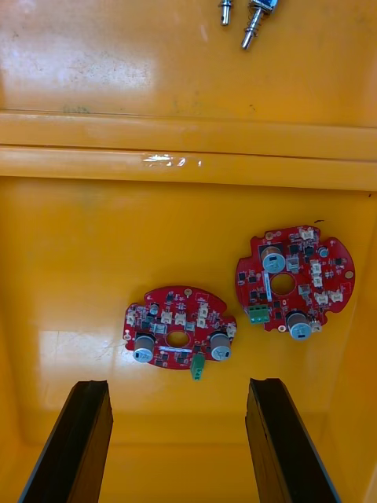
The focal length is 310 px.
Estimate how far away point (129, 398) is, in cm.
29.3
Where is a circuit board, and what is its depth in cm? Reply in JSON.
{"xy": [318, 278], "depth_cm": 23.4}
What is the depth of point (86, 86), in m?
0.204
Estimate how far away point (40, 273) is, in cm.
24.8
